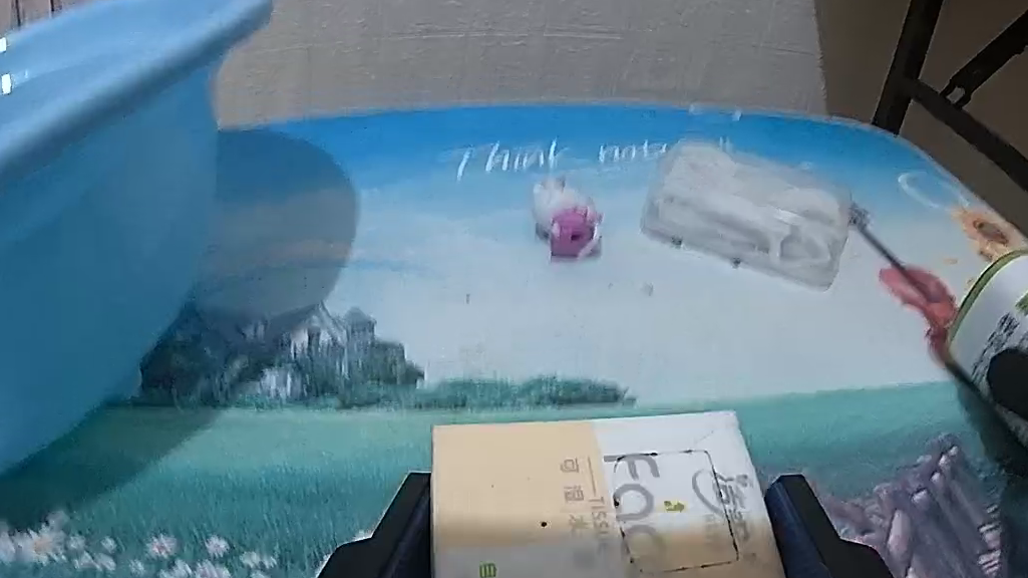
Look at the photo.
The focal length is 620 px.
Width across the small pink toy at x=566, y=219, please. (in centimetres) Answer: around 2.4 cm
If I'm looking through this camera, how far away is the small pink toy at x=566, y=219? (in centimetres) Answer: around 21.6 cm
